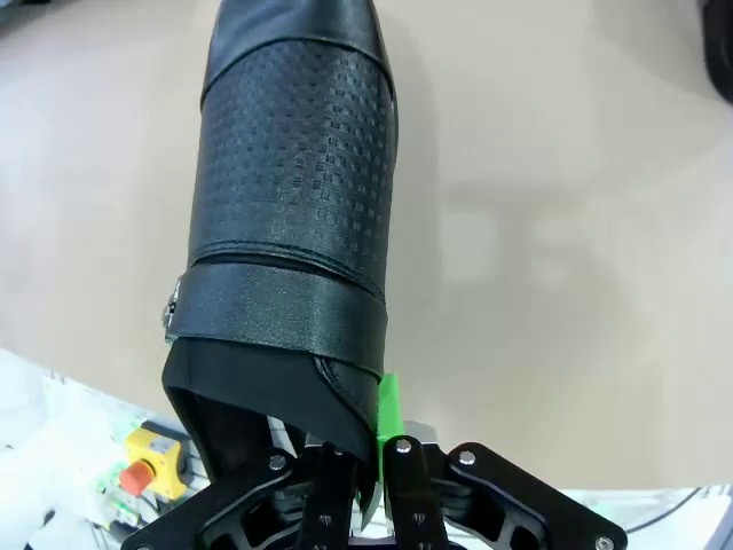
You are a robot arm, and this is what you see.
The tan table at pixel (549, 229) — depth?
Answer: It's 0.237 m away.
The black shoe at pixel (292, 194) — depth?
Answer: It's 0.103 m away.
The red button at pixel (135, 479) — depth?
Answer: It's 0.414 m away.
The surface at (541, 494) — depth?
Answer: It's 0.081 m away.
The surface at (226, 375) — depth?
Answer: It's 0.093 m away.
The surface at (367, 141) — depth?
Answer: It's 0.115 m away.
